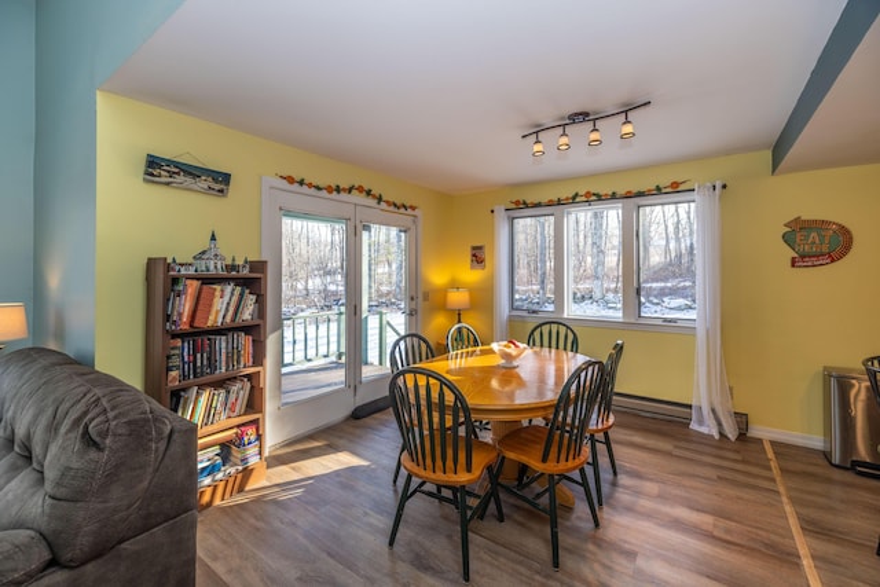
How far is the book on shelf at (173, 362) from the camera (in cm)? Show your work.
Endpoints: (174, 339), (173, 385)
Real size ≈ 26.9 cm
Size in pixels = √((174 − 173)² + (385 − 339)²) = 46 px
Focal length ≈ 380 px
Depth = focal length × real size ÷ size in pixels = 380 × 26.9 ÷ 46 = 222.2 cm
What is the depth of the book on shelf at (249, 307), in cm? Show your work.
Endpoints: (252, 293), (247, 321)
Real size ≈ 18.7 cm
Size in pixels = √((252 − 247)² + (321 − 293)²) = 28 px
Depth = focal length × real size ÷ size in pixels = 380 × 18.7 ÷ 28 = 253.8 cm
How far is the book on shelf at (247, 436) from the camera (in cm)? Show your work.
Endpoints: (232, 441), (259, 441)
Real size ≈ 18.2 cm
Size in pixels = 259 − 232 = 27 px
Depth = focal length × real size ÷ size in pixels = 380 × 18.2 ÷ 27 = 256.1 cm
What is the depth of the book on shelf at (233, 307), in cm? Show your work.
Endpoints: (228, 283), (228, 324)
Real size ≈ 26.4 cm
Size in pixels = 324 − 283 = 41 px
Depth = focal length × real size ÷ size in pixels = 380 × 26.4 ÷ 41 = 244.7 cm
